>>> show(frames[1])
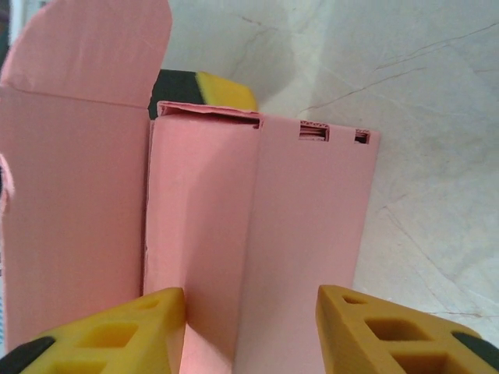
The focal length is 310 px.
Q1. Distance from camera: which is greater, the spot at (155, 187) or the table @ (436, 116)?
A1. The table @ (436, 116).

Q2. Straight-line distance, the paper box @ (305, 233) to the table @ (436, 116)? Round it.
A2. 9 cm.

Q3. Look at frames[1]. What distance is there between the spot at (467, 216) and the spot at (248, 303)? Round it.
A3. 11 cm.

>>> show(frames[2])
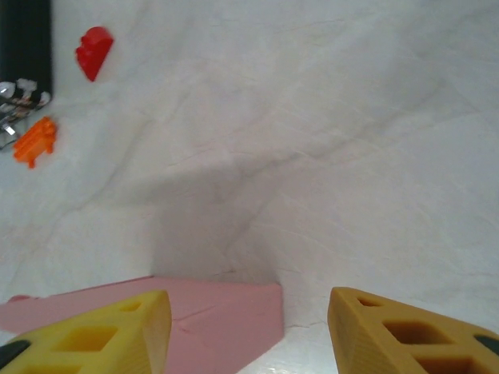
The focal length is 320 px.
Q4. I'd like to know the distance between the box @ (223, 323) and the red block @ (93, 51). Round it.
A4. 36 cm.

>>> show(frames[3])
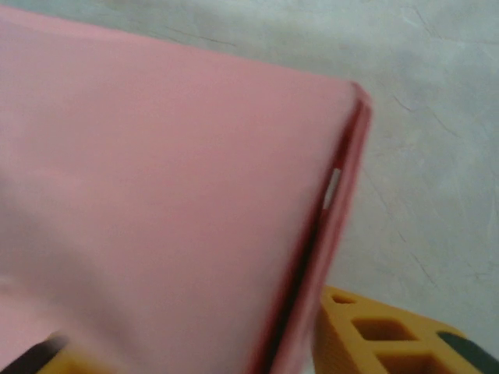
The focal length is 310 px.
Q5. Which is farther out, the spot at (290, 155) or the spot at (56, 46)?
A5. The spot at (56, 46).

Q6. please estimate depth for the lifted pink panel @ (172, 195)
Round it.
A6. 12 cm.

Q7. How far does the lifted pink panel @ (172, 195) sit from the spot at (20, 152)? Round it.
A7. 8 cm.

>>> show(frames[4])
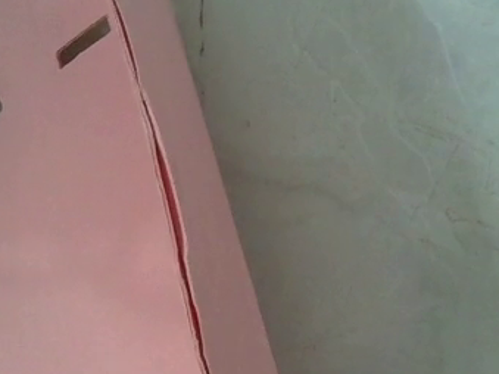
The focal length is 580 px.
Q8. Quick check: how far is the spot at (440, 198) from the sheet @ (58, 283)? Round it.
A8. 11 cm.

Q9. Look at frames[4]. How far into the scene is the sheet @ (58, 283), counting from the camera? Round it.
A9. 16 cm.

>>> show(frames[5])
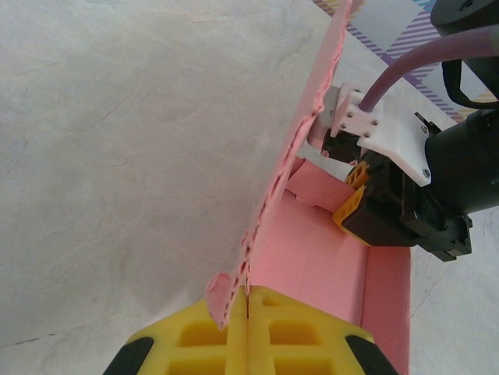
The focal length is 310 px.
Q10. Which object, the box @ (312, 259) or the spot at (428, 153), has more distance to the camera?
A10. The box @ (312, 259).

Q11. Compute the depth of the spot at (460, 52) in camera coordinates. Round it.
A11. 9 cm.

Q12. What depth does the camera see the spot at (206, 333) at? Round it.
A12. 7 cm.

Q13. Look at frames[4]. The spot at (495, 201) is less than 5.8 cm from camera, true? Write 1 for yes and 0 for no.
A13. 0

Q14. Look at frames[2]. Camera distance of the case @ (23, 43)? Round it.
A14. 44 cm.

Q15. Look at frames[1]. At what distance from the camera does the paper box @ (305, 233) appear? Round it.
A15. 10 cm.

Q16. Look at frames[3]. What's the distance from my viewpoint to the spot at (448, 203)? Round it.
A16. 12 cm.

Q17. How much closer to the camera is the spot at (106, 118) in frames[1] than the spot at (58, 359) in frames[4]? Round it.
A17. 8 cm.

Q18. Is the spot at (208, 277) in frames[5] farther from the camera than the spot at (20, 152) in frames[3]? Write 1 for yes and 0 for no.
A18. 1

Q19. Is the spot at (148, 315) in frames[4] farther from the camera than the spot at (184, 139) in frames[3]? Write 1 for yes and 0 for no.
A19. 1

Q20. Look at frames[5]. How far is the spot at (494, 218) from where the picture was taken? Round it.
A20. 40 cm.

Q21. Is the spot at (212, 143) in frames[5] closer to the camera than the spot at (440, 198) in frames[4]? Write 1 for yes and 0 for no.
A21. 0

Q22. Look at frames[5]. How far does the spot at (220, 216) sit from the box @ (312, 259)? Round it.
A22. 8 cm.

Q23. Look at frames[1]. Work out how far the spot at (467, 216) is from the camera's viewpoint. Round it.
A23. 13 cm.

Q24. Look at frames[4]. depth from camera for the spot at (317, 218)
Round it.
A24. 14 cm.

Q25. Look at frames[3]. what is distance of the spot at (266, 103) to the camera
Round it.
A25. 14 cm.

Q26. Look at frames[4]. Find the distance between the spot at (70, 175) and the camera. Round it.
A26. 17 cm.

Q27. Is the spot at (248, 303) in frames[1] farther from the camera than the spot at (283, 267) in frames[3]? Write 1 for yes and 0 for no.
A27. 0

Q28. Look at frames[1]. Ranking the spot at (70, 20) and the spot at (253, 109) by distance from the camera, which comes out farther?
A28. The spot at (253, 109).

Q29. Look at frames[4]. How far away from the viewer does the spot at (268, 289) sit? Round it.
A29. 15 cm.

